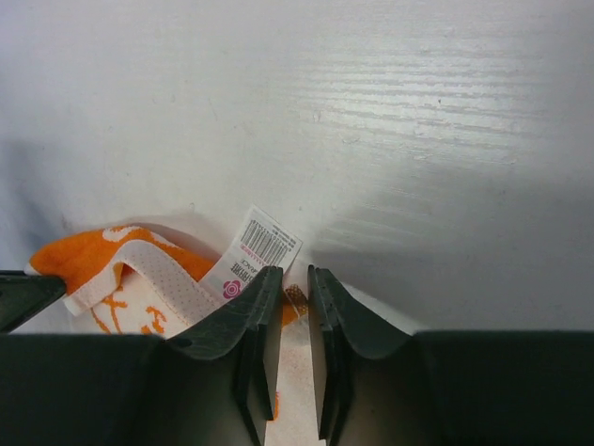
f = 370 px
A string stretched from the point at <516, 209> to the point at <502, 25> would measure 52 millimeters.
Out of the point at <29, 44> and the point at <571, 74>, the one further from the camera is the point at <29, 44>.
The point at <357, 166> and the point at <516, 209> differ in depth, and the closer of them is the point at <516, 209>.
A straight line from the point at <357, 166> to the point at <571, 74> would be 66 millimeters long.
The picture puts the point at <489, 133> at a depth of 110 millimeters.
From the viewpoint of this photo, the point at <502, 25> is 101 millimeters away.
